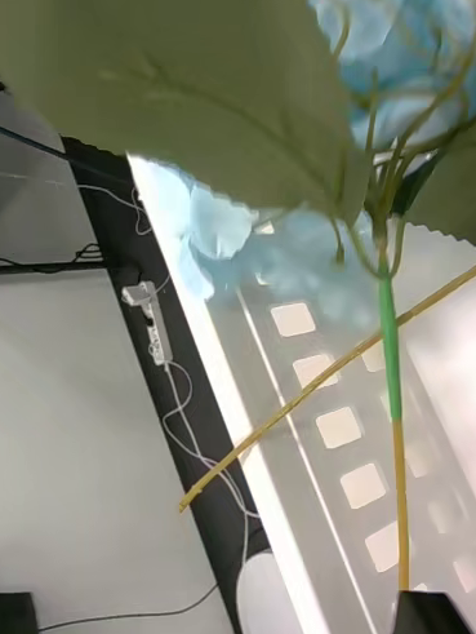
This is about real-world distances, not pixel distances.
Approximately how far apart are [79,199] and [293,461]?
2246 millimetres

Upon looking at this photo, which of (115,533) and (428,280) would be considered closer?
(428,280)

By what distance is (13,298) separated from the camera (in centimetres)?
183.6

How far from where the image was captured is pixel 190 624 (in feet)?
5.428

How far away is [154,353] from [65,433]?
46.7cm

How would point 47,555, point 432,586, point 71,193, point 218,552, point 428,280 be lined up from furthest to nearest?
1. point 71,193
2. point 218,552
3. point 47,555
4. point 428,280
5. point 432,586

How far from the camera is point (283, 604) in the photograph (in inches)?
61.91

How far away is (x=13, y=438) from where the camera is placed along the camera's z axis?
1578 millimetres

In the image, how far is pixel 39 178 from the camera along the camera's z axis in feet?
6.988

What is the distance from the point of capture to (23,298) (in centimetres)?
186.6

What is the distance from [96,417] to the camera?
5.981 feet

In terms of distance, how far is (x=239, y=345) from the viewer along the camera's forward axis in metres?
0.203

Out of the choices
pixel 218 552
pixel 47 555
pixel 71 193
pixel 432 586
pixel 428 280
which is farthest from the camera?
pixel 71 193

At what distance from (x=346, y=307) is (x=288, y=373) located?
51 millimetres

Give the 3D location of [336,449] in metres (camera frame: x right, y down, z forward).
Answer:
(0.040, 0.054, 0.203)

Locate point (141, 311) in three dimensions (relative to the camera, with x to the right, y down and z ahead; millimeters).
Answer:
(-394, -19, 2054)

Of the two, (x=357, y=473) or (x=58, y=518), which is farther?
(x=58, y=518)

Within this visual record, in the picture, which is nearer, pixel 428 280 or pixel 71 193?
pixel 428 280

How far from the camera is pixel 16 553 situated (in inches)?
55.45

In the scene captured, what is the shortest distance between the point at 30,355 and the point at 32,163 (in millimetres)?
883

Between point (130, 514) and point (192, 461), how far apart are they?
0.314m

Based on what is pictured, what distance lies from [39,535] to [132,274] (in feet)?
3.478

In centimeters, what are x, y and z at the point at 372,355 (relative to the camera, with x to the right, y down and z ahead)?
(6.2, 1.8, 23.7)
